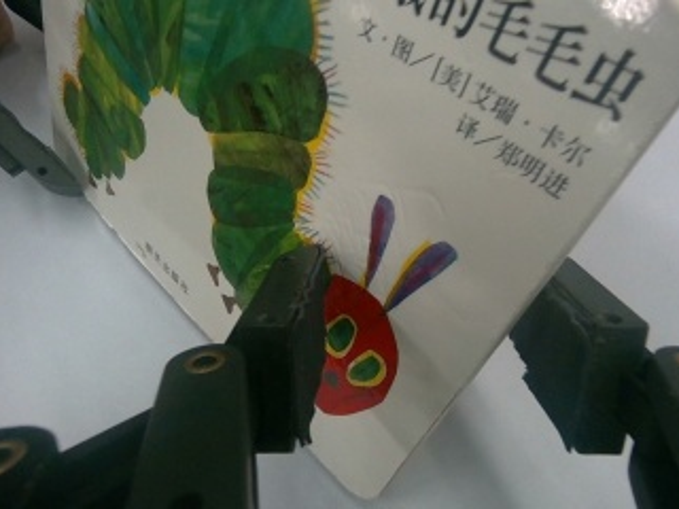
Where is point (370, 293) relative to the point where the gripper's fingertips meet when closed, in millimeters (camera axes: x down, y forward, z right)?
(1, -24, -13)

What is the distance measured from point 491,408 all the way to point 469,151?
0.309 feet

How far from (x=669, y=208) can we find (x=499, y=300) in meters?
0.123

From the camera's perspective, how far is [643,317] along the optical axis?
0.137m

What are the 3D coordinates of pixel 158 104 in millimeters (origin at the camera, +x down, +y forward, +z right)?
(-39, 126, -47)

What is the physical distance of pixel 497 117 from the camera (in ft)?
0.208

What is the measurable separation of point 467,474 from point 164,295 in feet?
0.385

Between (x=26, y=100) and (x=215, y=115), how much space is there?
18.4cm

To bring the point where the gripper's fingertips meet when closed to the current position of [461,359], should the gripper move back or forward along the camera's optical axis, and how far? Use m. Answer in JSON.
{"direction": "back", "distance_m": 0.033}

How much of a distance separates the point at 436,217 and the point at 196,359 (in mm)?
43

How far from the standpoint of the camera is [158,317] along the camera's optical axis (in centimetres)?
16.7

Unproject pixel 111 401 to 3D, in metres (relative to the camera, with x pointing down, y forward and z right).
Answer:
(0.048, 0.156, -0.073)

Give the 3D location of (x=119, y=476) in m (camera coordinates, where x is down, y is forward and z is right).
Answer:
(0.028, 0.061, -0.028)

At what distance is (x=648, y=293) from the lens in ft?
0.460

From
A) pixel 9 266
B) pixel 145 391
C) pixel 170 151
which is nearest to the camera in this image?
pixel 170 151

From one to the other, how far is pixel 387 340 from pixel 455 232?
0.027 m

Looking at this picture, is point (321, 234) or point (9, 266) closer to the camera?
point (321, 234)

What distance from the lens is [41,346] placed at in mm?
170

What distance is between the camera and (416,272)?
0.261 ft

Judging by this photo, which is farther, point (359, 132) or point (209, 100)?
point (209, 100)

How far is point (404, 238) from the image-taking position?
0.080 metres

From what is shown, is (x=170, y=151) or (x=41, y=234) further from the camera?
(x=41, y=234)

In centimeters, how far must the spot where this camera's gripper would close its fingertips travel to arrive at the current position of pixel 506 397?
5.4

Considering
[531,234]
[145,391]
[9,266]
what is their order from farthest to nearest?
[9,266], [145,391], [531,234]

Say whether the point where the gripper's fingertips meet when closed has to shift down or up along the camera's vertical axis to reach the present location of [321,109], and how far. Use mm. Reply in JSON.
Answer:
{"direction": "up", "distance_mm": 33}

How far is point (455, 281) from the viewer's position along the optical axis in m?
0.075

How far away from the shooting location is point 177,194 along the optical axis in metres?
0.137
